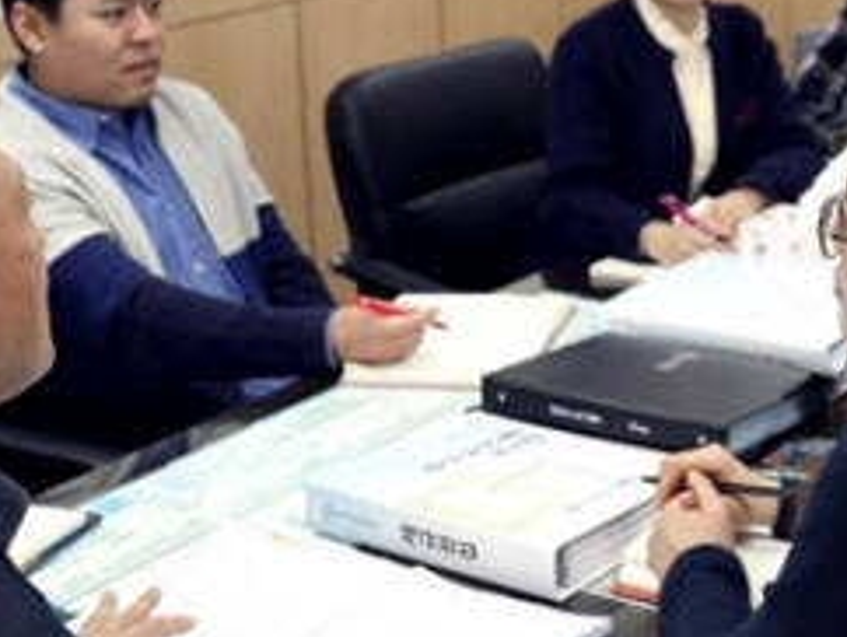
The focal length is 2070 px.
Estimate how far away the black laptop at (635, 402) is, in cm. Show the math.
Edge pixels: (495, 372), (816, 424)
True size parallel to the image plane ≈ 33.7 cm
Size in the image = √((816 - 495)² + (424 - 372)²) = 325 px
Distance = focal length × true size / size in the image = 2070 × 33.7 / 325 = 214.6 cm
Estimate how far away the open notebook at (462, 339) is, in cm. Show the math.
Edge pixels: (341, 382), (583, 303)
True size parallel to the image plane ≈ 30.0 cm
Size in the image = √((583 - 341)² + (382 - 303)²) = 255 px
Distance = focal length × true size / size in the image = 2070 × 30.0 / 255 = 243.5 cm
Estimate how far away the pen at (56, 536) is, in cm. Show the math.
Edge pixels: (18, 568), (92, 512)
True size parallel to the image plane ≈ 8.6 cm
Size in the image = √((92 - 18)² + (568 - 512)²) = 93 px
Distance = focal length × true size / size in the image = 2070 × 8.6 / 93 = 191.4 cm
